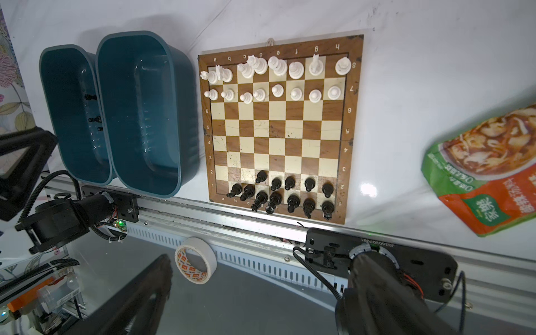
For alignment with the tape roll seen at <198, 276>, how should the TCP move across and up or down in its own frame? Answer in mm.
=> 140 millimetres left / 324 millimetres down
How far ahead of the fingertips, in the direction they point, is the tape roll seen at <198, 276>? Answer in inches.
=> 8.1 inches
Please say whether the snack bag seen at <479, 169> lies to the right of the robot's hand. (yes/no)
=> yes
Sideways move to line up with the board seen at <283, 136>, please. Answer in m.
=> 0.036 metres right
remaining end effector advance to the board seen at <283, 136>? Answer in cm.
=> 20.4 centimetres
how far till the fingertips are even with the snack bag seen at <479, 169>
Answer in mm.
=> 121 millimetres
